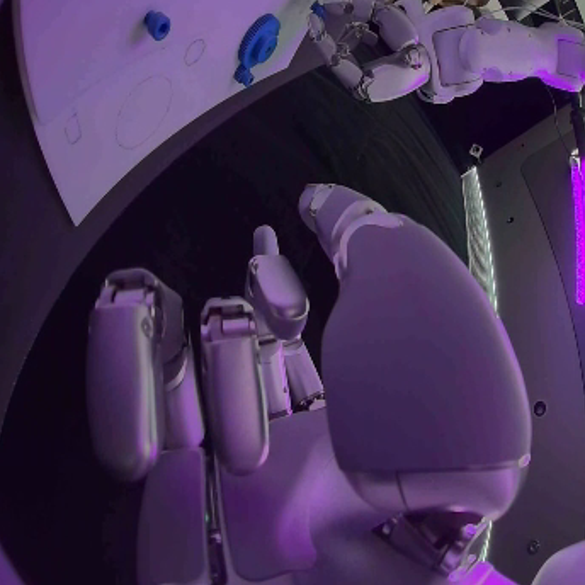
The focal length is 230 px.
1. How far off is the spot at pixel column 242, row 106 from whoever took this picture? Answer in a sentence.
Relative to the camera, the spot at pixel column 242, row 106 sits at a depth of 0.370m.
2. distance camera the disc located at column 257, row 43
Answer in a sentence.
Seen from the camera, the disc located at column 257, row 43 lies at a depth of 0.202m.
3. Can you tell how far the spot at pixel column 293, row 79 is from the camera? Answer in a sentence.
The image puts the spot at pixel column 293, row 79 at a depth of 0.476m.
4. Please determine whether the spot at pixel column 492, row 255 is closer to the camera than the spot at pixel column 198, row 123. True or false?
false
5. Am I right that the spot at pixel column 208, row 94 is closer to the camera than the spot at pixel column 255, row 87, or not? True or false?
true
